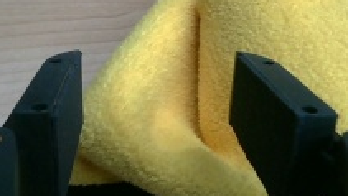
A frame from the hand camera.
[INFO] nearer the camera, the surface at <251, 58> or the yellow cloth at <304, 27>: The surface at <251, 58>
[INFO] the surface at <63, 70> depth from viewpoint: 9cm
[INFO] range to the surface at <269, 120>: 8cm
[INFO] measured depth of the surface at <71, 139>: 9cm
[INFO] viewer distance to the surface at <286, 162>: 8cm
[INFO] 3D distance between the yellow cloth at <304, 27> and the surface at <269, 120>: 5cm
